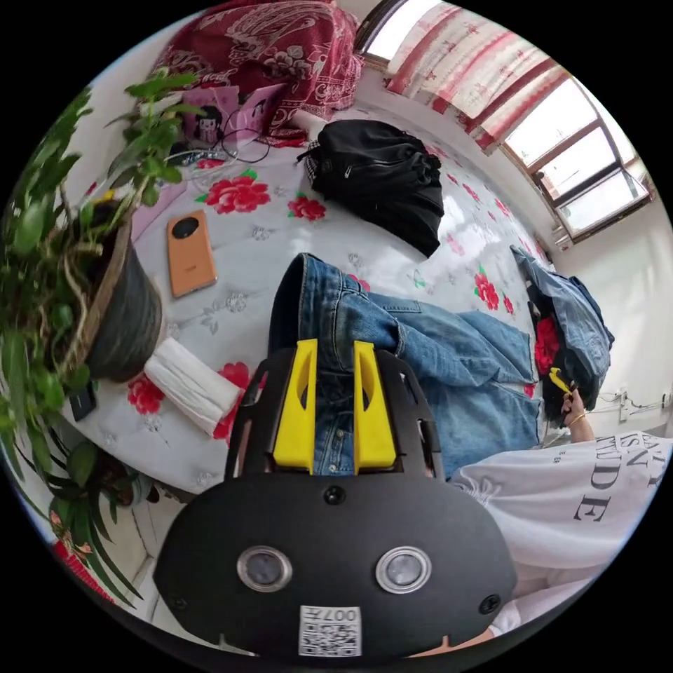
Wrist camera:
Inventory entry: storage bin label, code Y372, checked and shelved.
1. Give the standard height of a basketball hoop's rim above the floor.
10 feet (about 3.05 m)
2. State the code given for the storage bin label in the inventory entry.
The storage bin label's code is Y372.
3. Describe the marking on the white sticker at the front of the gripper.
It has a square black-and-white QR code with a short printed label beside it.
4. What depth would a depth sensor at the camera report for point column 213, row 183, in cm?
31
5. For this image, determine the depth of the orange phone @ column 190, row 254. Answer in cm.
27
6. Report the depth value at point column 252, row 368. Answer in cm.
28
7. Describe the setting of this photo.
It is an indoor room with white walls, curtained windows and potted plants beside a broad surface strewn with clothes and other items.
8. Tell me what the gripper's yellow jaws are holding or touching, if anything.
The yellow jaws are at the blue denim jeans, with part of the fabric between them.
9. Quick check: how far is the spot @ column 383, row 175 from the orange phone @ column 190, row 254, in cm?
41
